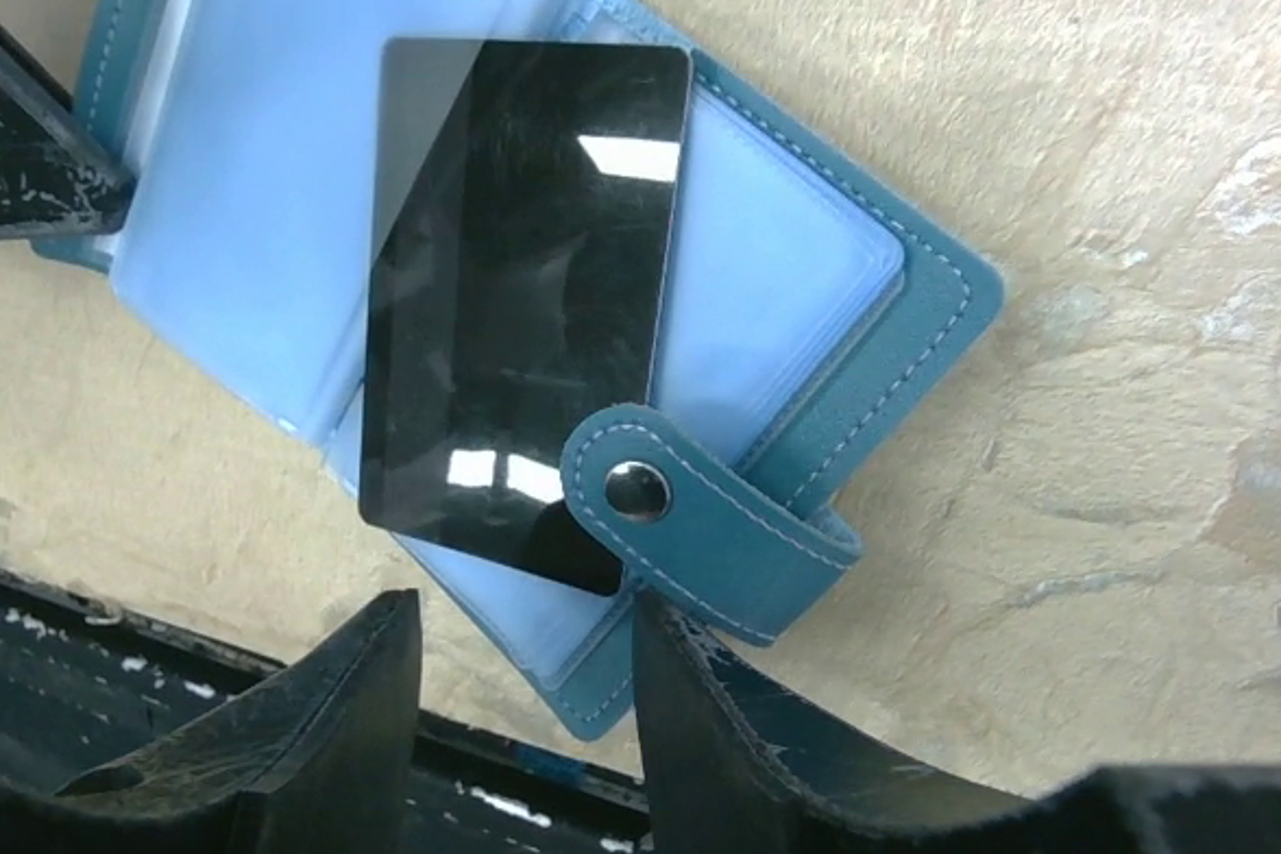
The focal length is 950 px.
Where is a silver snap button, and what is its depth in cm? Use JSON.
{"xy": [635, 478], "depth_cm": 13.4}
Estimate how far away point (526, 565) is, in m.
0.16
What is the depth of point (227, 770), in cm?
7.6
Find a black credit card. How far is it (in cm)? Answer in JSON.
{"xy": [532, 127], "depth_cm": 14.4}
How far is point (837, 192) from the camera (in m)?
0.13
